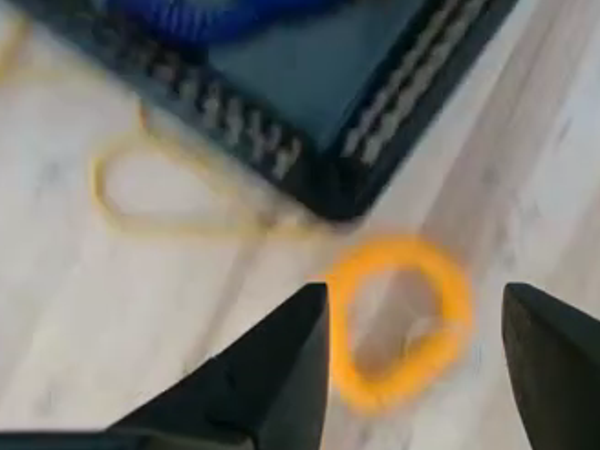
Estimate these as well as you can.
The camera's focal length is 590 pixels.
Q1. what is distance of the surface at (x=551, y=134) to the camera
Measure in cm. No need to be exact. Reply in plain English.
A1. The surface at (x=551, y=134) sits about 18 cm away.

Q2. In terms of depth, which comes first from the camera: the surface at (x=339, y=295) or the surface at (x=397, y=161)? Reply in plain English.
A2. The surface at (x=397, y=161) is the nearer one.

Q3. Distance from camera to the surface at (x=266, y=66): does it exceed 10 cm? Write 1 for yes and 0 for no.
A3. 1

